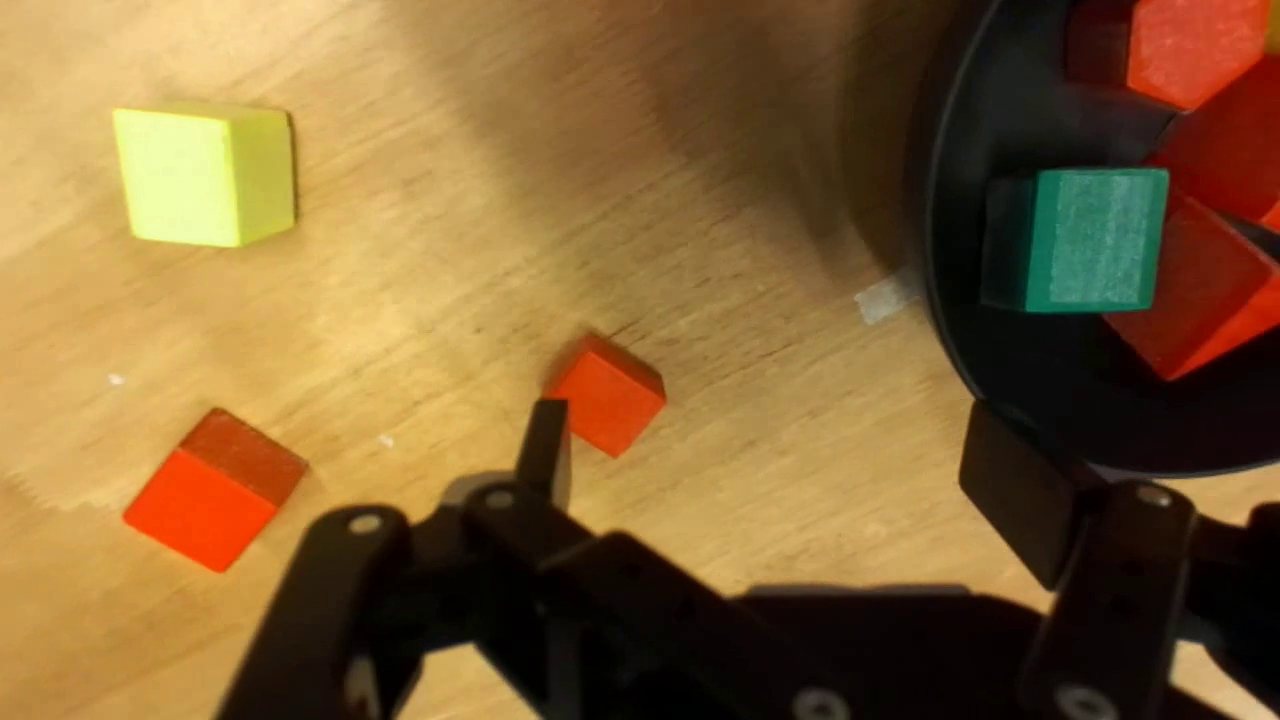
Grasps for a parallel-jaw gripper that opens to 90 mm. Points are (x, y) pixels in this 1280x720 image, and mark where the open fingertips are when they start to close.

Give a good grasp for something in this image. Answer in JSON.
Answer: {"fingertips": [[528, 387], [696, 386]]}

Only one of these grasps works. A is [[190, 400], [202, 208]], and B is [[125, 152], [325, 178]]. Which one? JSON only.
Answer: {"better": "B", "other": "finger_hits_object"}

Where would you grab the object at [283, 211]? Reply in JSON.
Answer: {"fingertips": [[213, 50], [259, 266]]}

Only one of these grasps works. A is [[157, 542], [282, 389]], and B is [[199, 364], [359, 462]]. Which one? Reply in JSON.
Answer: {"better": "A", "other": "misses"}

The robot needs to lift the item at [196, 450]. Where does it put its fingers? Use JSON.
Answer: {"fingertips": [[149, 427], [303, 522]]}

